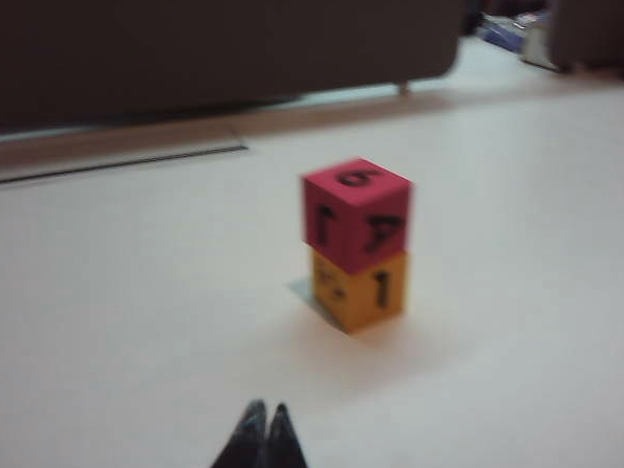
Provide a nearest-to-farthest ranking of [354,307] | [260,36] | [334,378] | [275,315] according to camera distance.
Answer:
[334,378]
[354,307]
[275,315]
[260,36]

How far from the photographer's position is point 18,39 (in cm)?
56.0

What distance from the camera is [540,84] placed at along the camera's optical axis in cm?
87.5

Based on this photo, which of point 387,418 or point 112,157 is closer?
point 387,418

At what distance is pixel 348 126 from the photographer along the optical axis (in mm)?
686

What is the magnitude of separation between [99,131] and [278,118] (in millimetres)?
251

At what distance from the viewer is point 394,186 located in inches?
11.44

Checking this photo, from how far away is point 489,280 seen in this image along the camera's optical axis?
0.377 m

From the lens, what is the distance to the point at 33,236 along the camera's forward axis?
43.5 cm

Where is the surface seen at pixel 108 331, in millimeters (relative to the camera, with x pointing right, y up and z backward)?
(-140, -67, -330)

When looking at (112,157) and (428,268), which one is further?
(112,157)

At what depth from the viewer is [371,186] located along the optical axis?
0.291m

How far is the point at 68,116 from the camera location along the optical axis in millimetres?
632

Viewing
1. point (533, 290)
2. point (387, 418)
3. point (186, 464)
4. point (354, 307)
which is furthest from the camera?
point (533, 290)

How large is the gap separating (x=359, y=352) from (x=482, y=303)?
10.7cm

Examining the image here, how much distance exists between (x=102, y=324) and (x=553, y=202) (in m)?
0.431

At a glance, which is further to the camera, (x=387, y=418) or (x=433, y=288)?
(x=433, y=288)

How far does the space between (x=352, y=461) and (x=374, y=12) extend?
643 millimetres

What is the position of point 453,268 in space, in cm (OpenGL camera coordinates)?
(11.6, -2.8, -39.0)

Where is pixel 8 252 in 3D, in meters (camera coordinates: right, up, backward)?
(-0.259, -0.016, -0.412)

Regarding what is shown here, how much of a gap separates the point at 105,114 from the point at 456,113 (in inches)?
20.10

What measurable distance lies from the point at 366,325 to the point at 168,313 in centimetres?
14.2

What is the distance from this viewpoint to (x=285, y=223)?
17.80 inches
